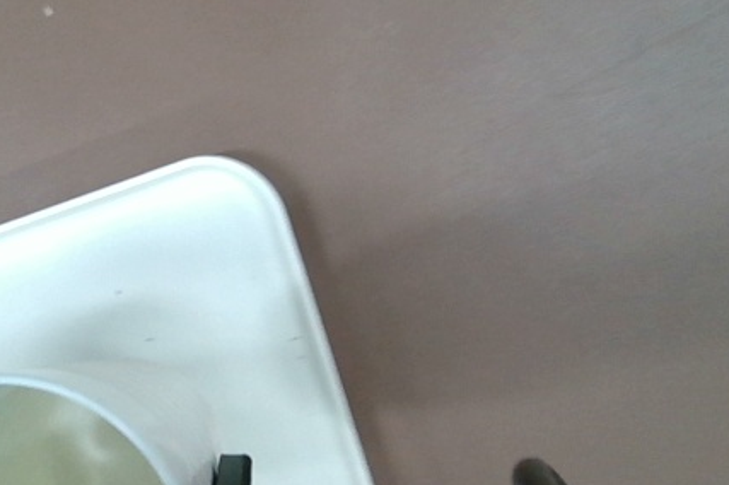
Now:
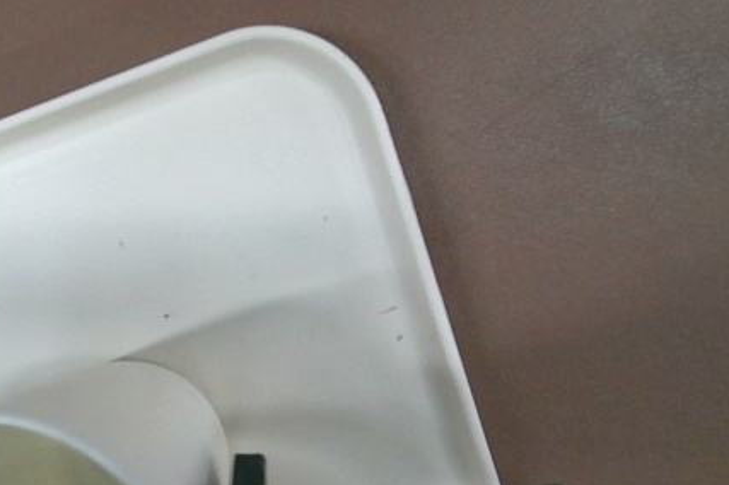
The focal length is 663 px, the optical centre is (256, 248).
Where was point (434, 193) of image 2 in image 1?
[323, 264]
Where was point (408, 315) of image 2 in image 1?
[305, 344]
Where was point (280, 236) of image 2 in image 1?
[222, 291]
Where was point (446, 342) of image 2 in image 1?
[327, 363]
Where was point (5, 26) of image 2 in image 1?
[40, 144]
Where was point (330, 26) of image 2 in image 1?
[255, 152]
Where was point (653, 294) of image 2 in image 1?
[463, 333]
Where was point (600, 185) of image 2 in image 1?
[429, 262]
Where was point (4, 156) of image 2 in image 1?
[40, 232]
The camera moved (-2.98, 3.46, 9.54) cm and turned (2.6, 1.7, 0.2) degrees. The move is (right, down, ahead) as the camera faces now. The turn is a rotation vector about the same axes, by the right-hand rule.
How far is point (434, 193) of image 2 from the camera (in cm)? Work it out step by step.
Match in image 1: (323, 264)
Lens distortion: small
With the camera's turn undone = (323, 264) rotated by (-2.6, -1.7, -0.2) degrees = (303, 294)
Disparity in x = 303 - 434 = -131 px
Pixels from centre = 303 - 256 = 47 px
Depth = (focal length * move right - pixels from centre * move ahead) / disparity = (663 * (-2.98) - 47 * 9.54) / (-131) = (-1975.74 - 448.38) / (-131) = -2424.12 / (-131) = 18.5 cm
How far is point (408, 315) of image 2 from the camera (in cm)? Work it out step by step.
Match in image 1: (305, 344)
Lens distortion: small
With the camera's turn undone = (305, 344) rotated by (-2.6, -1.7, -0.2) degrees = (286, 375)
Disparity in x = 286 - 408 = -122 px
Pixels from centre = 286 - 256 = 30 px
Depth = (focal length * move right - pixels from centre * move ahead) / disparity = (663 * (-2.98) - 30 * 9.54) / (-122) = (-1975.74 - 286.2) / (-122) = -2261.94 / (-122) = 18.5 cm
